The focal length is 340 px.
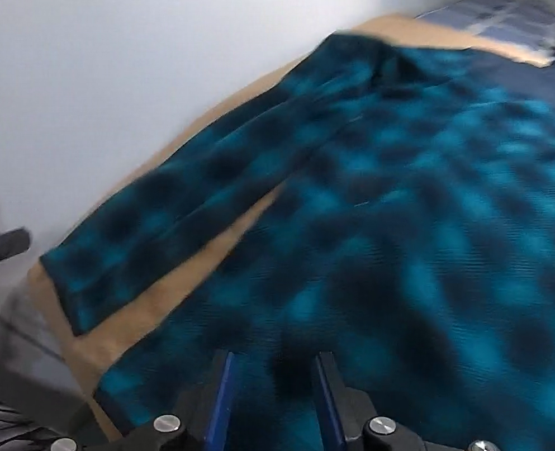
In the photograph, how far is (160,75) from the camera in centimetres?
36.7

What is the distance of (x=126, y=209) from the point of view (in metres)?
0.312

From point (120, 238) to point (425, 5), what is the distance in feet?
2.773

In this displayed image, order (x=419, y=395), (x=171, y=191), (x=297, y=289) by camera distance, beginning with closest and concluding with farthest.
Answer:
(x=419, y=395) < (x=297, y=289) < (x=171, y=191)

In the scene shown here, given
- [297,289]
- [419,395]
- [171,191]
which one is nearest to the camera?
[419,395]

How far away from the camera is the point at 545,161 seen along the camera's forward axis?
0.255 m

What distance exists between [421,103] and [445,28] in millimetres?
365

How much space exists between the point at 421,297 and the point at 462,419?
0.264 ft

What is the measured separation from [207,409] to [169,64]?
395 mm

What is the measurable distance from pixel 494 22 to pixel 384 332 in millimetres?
837

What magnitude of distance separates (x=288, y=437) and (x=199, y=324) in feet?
0.347

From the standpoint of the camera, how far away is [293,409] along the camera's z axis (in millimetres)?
171

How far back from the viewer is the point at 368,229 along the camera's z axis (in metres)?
0.240

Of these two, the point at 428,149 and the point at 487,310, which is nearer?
the point at 487,310

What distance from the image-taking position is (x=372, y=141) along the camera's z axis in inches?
12.51

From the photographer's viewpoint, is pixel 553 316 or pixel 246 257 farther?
pixel 246 257

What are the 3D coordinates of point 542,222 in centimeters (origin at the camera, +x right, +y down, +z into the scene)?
(21.1, -0.9, 21.5)

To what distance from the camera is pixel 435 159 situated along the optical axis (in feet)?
0.906

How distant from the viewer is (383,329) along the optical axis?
7.50 inches

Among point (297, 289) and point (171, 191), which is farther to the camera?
point (171, 191)

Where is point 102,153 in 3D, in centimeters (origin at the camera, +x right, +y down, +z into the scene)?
(-20.0, -8.7, 35.5)

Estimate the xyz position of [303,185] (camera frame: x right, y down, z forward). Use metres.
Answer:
(0.023, -0.035, 0.304)

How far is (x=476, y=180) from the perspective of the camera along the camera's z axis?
0.253 metres
